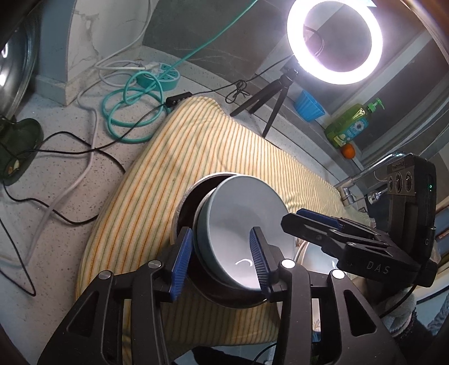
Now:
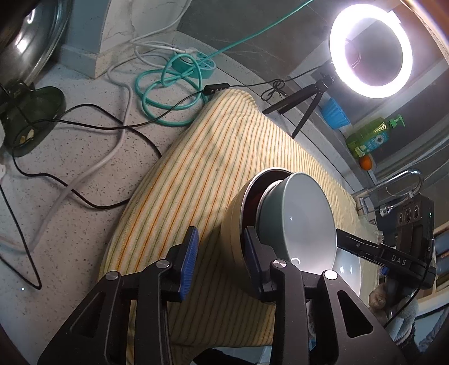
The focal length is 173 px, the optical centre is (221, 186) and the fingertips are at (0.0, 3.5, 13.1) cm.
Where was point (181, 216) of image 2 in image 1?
[140, 225]
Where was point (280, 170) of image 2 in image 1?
[222, 174]
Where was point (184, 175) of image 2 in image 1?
[143, 188]
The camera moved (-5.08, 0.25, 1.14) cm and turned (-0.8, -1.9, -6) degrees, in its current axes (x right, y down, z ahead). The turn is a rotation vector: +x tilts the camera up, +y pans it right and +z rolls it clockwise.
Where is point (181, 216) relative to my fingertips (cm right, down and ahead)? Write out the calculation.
Same point in image 1: (140, 225)
Lens distortion: too large to triangulate
Depth ≈ 17.6 cm
Right of the camera = (x - centre x) · depth / focal length = (181 - 221) · 17.6 / 173 = -4.1 cm
Down from the camera = (y - centre y) · depth / focal length = (216 - 186) · 17.6 / 173 = 3.1 cm
From the fingertips = (right, down, depth) - fingertips = (-4.1, 3.1, 17.6) - (0.0, 3.5, 13.1) = (-4.1, -0.4, 4.5) cm
Between the fingers? no
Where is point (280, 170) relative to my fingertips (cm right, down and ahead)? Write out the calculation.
Same point in image 1: (222, 174)
Lens distortion: small
With the camera's turn undone = (222, 174) rotated by (0.8, 1.9, 6) degrees = (229, 172)
Parallax in x = 229 - 280 = -51 px
Pixels from centre = 229 - 221 = 8 px
Depth = (focal length · move right - pixels from centre · move ahead) / parallax = (173 · (-5.08) - 8 · 1.14) / (-51) = (-878.84 - 9.12) / (-51) = -887.96 / (-51) = 17.4 cm
Right of the camera ≈ 6.2 cm
Down from the camera ≈ -1.7 cm
From the fingertips = (right, down, depth) - fingertips = (6.2, -1.7, 17.4) - (0.0, 3.5, 13.1) = (6.2, -5.2, 4.3) cm
Between the fingers? no
